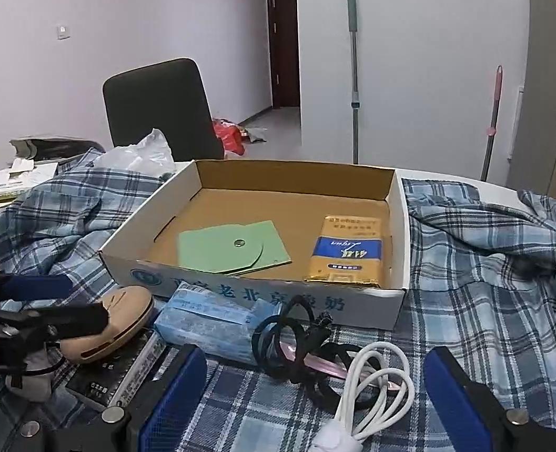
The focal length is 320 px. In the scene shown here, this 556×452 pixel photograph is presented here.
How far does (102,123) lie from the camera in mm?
1769

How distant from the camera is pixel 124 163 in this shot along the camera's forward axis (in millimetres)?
428

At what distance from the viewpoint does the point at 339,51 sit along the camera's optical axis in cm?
119.1

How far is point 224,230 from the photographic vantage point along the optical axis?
1.021 ft

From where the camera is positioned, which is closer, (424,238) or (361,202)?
(424,238)

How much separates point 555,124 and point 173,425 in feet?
3.648

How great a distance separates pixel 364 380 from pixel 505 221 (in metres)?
0.214

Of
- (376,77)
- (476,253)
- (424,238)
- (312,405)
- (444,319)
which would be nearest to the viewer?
(312,405)

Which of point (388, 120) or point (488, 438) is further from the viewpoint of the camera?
point (388, 120)

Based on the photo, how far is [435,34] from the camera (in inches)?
39.54

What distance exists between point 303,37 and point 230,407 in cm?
139.4

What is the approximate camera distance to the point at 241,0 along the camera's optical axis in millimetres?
2887

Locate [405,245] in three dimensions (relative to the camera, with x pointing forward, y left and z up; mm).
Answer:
(219, -91, -13)

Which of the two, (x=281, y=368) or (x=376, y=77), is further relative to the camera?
(x=376, y=77)

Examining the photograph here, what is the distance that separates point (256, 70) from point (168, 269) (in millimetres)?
3879

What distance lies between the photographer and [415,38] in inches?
41.18

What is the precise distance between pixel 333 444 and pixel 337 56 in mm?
1370

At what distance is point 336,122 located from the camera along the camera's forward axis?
1358 millimetres

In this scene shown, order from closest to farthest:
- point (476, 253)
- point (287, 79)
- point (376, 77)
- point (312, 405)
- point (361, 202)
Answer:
point (312, 405)
point (476, 253)
point (361, 202)
point (376, 77)
point (287, 79)

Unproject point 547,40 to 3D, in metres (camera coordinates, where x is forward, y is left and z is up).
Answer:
(0.656, -0.855, 0.665)

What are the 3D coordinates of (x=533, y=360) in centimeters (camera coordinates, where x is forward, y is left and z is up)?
(15.4, -17.2, -8.7)

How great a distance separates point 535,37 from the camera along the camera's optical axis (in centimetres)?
74.9

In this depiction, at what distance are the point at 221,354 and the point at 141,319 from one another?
0.190 ft
